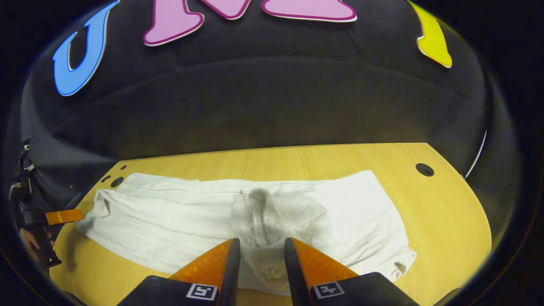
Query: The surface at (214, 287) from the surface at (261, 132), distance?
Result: Around 364mm, point to point.
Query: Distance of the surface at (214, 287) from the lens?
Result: 54mm or so.
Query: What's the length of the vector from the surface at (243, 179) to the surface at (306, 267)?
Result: ~282mm
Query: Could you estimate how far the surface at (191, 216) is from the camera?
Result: Around 260mm.
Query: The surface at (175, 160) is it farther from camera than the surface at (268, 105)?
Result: Yep
